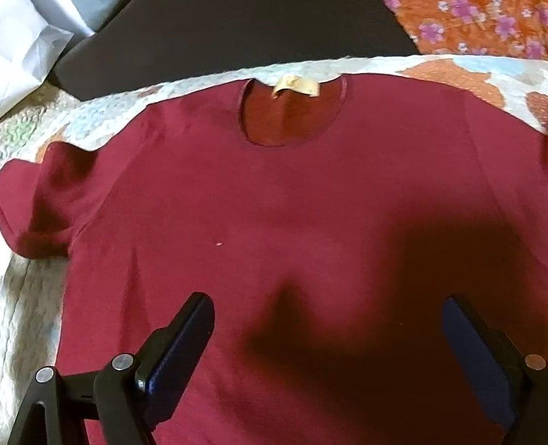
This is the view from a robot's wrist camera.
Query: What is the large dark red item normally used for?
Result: Wearing on the upper body
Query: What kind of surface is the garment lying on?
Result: It is lying on a light-coloured cloth with a colourful pattern.
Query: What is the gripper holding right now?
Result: Nothing; its jaws are open and empty.
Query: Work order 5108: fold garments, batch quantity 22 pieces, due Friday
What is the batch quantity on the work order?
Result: 22 pieces
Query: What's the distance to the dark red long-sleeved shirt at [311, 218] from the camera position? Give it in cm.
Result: about 19.4 centimeters
